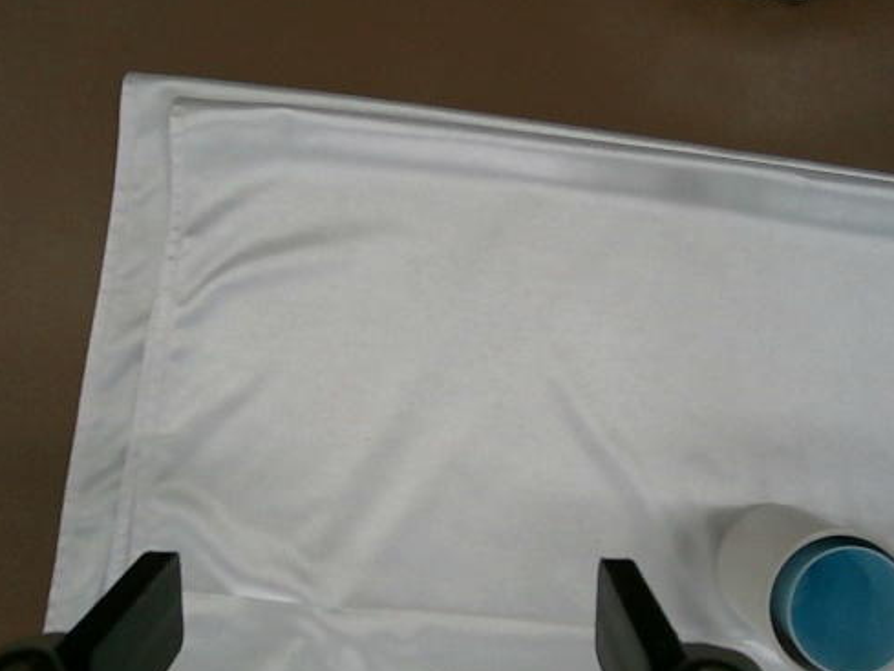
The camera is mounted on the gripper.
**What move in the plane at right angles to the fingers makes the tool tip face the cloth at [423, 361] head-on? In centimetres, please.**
right by 0.1 cm, then up by 0.4 cm

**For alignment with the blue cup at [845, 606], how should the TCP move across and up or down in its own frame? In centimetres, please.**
right by 26.8 cm, then down by 14.0 cm

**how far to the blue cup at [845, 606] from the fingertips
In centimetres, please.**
40.4 cm

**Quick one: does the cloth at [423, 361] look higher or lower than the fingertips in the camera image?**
higher

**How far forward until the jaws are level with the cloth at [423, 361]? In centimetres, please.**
34.5 cm

